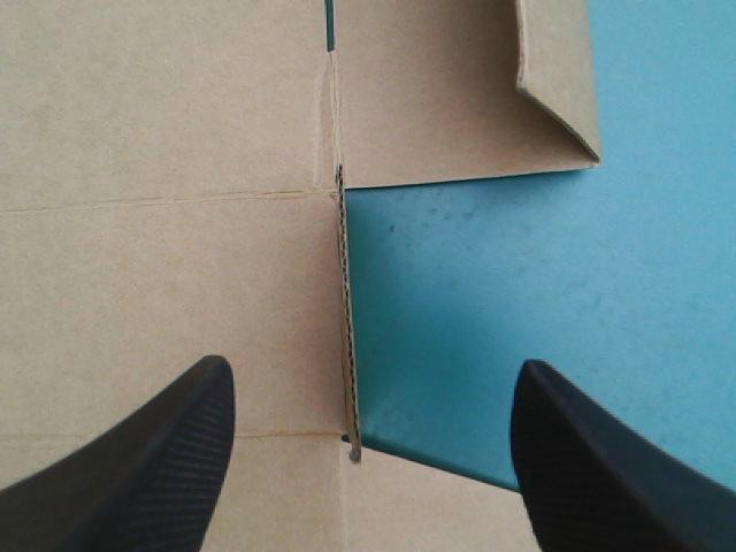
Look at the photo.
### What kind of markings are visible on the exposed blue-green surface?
Small dark spots and smudges

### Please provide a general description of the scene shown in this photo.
A piece of brown corrugated cardboard with creases and flaps, resembling an unfolded box, lies on a blue-green surface. Part of the cardboard at the upper right is folded upward. Two dark gripper fingers, slightly out of focus, extend into view from the lower left and lower right.

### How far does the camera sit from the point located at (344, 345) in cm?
It's 23.6 cm away.

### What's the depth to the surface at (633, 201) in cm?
The depth is 22.6 cm.

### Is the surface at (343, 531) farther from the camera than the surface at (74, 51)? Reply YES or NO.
NO

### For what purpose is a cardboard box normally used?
A cardboard box is normally used for packing, storing or shipping goods.

